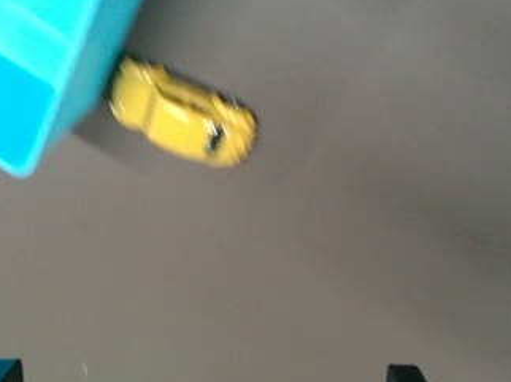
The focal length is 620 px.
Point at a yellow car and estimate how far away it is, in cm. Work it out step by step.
Location: (199, 124)
Edge pixels: (111, 83), (251, 148)
Apparent span = sqrt((251 - 111)^2 + (148 - 83)^2) = 154 px
Real span: about 11.2 cm
Distance from the camera = focal length * real span / apparent span = 620 * 11.2 / 154 = 45.1 cm
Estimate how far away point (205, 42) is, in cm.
43.2
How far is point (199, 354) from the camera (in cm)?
55.2
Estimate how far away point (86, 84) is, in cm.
42.0
